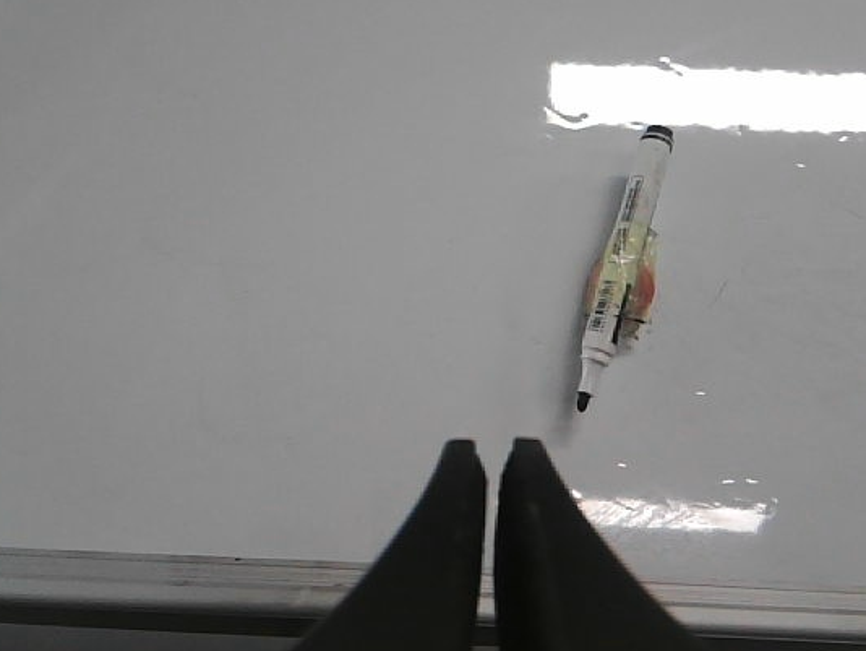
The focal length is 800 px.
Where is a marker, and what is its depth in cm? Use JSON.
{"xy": [630, 237], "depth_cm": 35.3}
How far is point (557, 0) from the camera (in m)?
0.419
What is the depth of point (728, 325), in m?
0.367
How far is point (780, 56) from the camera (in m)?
0.417
